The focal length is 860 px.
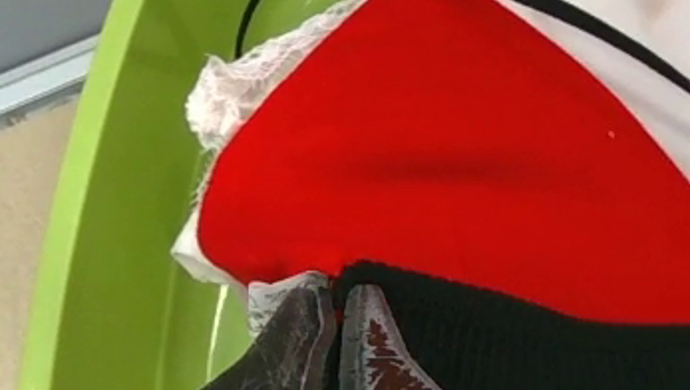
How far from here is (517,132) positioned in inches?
7.24

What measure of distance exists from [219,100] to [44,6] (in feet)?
0.49

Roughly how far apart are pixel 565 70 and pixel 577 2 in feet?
0.07

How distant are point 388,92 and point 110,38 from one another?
83 mm

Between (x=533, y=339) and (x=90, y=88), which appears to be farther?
(x=90, y=88)

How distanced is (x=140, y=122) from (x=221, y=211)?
7.4cm

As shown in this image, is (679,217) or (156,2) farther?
(156,2)

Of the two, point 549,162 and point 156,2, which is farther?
point 156,2

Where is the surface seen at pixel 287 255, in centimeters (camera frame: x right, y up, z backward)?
(-1.1, -1.2, -16.6)

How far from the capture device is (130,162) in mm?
231

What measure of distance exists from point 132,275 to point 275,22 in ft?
0.30

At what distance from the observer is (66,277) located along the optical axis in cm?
21.1

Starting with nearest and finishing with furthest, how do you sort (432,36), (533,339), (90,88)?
(533,339)
(432,36)
(90,88)

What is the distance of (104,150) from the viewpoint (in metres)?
0.22

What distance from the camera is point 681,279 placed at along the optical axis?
17.7 centimetres

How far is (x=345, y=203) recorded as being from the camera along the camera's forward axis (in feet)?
0.56

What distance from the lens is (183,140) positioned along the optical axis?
253 mm

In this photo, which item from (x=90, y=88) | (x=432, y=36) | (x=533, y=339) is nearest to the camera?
(x=533, y=339)

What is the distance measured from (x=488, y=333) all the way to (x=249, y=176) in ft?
0.18

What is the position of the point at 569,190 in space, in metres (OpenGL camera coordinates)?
(0.048, 0.001, -0.181)

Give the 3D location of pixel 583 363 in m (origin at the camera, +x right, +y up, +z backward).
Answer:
(0.046, -0.032, -0.164)

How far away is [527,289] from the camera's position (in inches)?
6.75

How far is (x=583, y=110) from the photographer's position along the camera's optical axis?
0.19 metres
